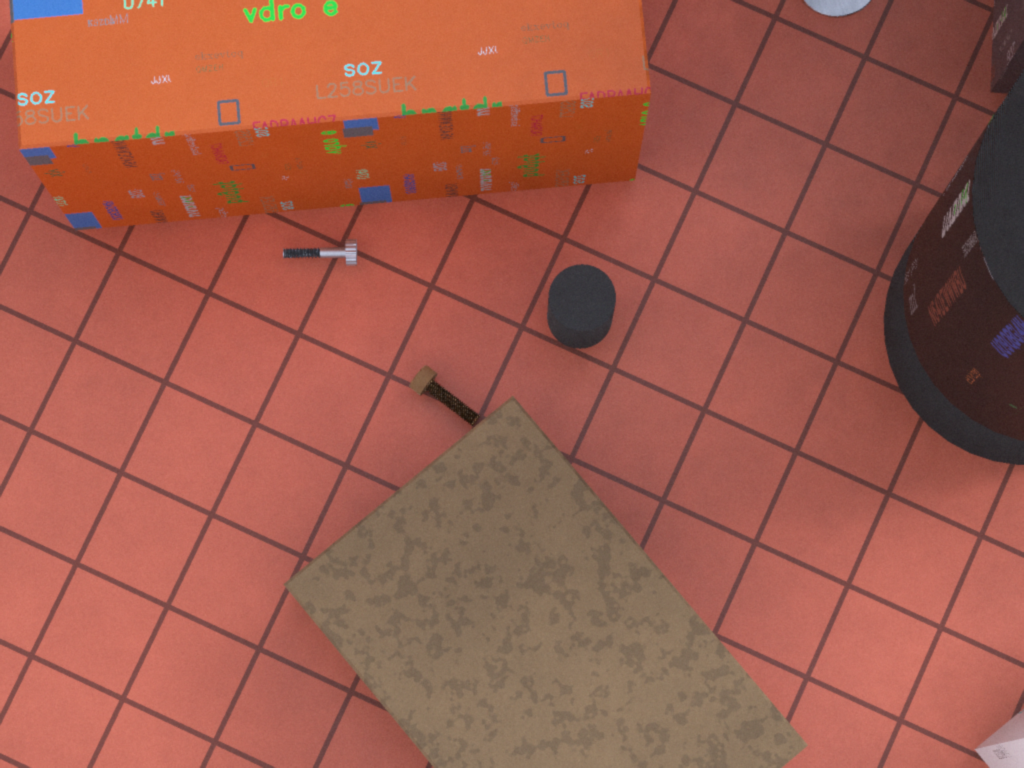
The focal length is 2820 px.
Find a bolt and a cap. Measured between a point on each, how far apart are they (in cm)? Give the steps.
Bolt: at (441, 394), depth ≈ 75.9 cm
Cap: at (581, 306), depth ≈ 74.1 cm
Gap across the image ≈ 4.4 cm
Depth gap = 75.9 − 74.1 = 1.8 cm
Total distance = √(gap across the image² + depth gap²) = √(4.4² + 1.8²) = 4.8 cm
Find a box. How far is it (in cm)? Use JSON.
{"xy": [531, 623], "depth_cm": 71.9}
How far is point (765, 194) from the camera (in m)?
0.773
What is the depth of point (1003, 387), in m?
0.674
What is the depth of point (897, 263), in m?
0.770
